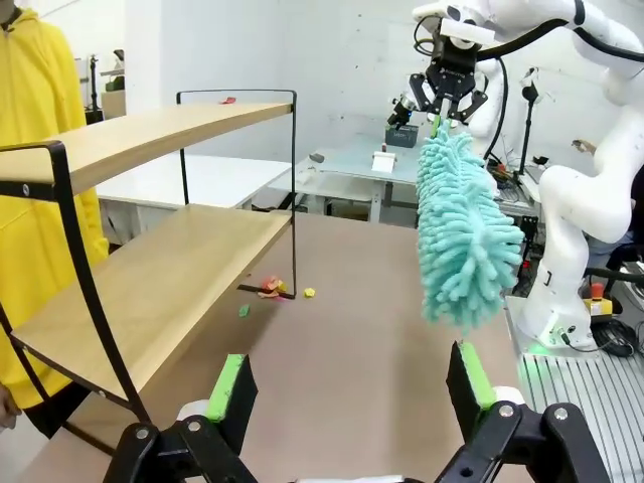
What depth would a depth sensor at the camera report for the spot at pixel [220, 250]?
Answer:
46.2 cm
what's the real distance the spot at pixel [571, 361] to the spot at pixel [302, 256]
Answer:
65.8 cm
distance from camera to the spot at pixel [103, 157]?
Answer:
18.9 cm
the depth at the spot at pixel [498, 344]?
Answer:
54.9 cm
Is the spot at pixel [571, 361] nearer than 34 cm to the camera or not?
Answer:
no
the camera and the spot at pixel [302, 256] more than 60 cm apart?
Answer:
yes
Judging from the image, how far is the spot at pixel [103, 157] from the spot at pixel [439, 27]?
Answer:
44.0 cm
